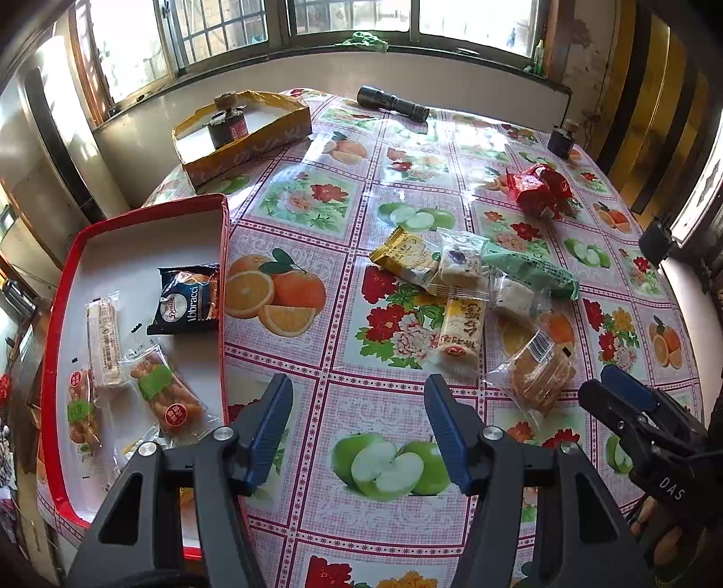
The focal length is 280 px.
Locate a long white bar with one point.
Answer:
(105, 337)

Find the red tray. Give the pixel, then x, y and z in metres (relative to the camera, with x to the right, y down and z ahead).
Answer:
[136,213], at (-0.228, -0.095, 0.207)

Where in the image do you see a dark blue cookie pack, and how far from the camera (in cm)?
[188,301], 18.5 cm

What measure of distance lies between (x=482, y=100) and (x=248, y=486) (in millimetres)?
1408

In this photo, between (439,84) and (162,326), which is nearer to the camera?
(162,326)

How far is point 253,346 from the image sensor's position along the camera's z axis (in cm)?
20.2

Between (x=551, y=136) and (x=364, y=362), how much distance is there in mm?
630

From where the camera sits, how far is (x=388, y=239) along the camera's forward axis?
0.871 ft

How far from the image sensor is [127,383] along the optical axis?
0.519 feet

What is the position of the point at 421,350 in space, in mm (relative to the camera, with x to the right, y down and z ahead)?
(50, 35, 216)

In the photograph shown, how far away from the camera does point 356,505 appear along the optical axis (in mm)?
154

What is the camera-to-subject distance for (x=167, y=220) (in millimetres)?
226

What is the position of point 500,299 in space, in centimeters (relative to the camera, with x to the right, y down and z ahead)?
(12.2, -0.6, 21.8)

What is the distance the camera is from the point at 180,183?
1.004 ft

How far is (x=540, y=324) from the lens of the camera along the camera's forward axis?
21.8 centimetres

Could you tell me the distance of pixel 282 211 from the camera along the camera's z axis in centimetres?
27.1

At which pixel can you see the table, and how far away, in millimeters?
(316,190), 298 millimeters

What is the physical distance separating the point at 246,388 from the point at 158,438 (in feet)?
0.263

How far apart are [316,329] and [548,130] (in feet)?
4.869

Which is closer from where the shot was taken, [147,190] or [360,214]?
[360,214]
